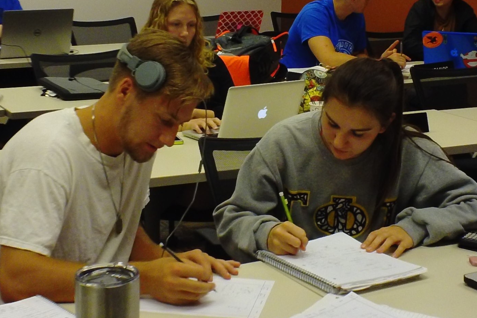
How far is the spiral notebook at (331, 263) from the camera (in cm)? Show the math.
Edge pixels: (257, 252), (426, 270)
Physical span ~ 36.8 cm
Span in pixels = sqrt((426 - 257)**2 + (270 - 252)**2) = 170 px
Focal length ~ 730 px
Depth = focal length * physical span / span in pixels = 730 * 36.8 / 170 = 158.0 cm
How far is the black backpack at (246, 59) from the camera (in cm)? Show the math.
Edge pixels: (214, 40), (286, 40)
Physical span ~ 33.4 cm
Span in pixels = 286 - 214 = 72 px
Depth = focal length * physical span / span in pixels = 730 * 33.4 / 72 = 338.6 cm
